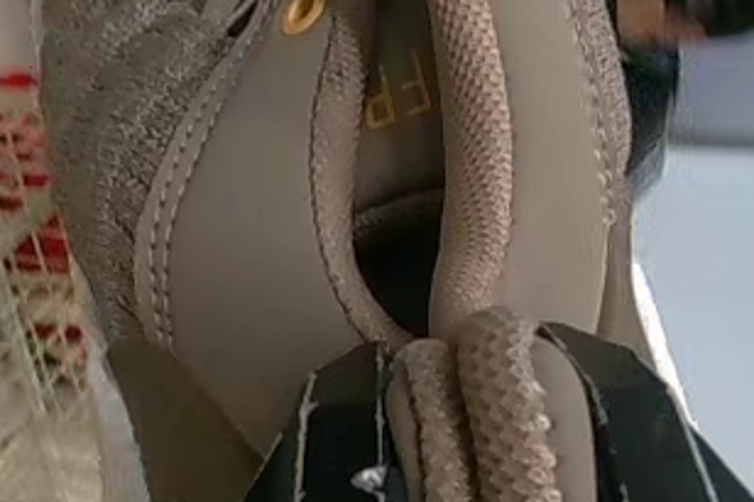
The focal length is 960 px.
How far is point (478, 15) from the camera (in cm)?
9.6
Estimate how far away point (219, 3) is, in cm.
11.5
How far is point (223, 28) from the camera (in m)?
0.111
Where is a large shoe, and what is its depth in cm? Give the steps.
Position in the image: (336, 104)
Edges: (94, 306), (628, 217)
Size in pixels = √((628 - 94)² + (306 - 217)²) = 541 px
Physical size ≈ 6.1 cm
Distance from the camera = focal length × physical size / size in pixels = 960 × 6.1 / 541 = 10.8 cm
